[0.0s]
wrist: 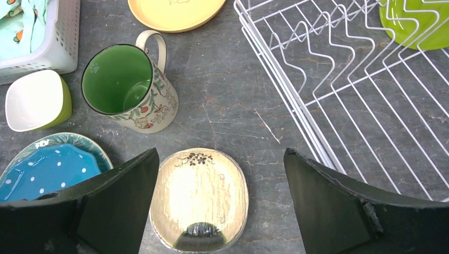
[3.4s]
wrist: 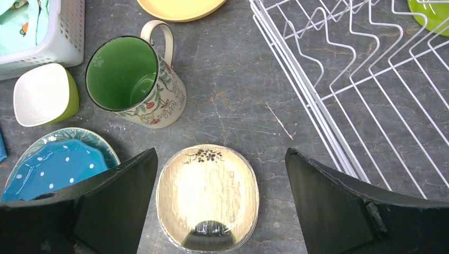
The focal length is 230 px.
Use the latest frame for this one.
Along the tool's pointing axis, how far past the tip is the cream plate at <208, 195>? 55 mm
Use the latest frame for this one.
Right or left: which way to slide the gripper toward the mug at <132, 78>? left
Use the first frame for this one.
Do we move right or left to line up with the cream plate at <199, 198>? left
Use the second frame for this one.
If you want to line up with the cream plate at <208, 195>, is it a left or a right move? left
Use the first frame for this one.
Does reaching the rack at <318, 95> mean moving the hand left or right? right
